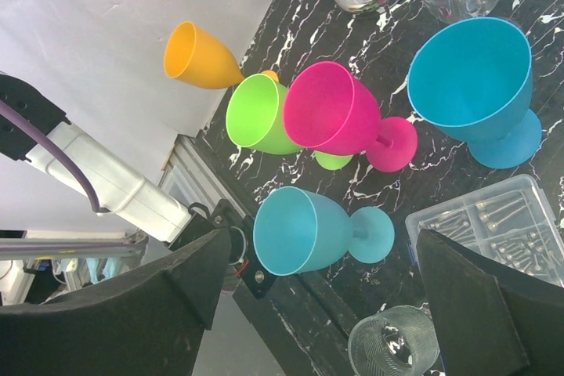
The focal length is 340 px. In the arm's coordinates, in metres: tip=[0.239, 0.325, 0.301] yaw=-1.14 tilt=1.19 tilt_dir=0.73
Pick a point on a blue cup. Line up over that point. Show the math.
Blue cup: pixel (471, 68)
Where the gripper would land: (476, 251)
Offset right in the image ≈ 0.038 m
Offset up in the image ≈ 0.151 m
Image right, in the arm's axes = (cos(yaw), sin(yaw)) = (cos(-1.14), sin(-1.14)) = (0.418, -0.909)
Image up, in the arm's axes = (-sin(yaw), cos(yaw)) = (0.909, 0.418)
Move = offset right × image right + offset up × image up = 0.038 × (0.418, -0.909) + 0.151 × (0.909, 0.418) = (0.153, 0.029) m
Target = tip + move = (0.239, 0.325) + (0.153, 0.029) = (0.392, 0.354) m
Distance to move = √(0.153² + 0.029²) = 0.156 m
Lined up before moving (within 0.02 m)? 0.156 ≥ 0.02, so no
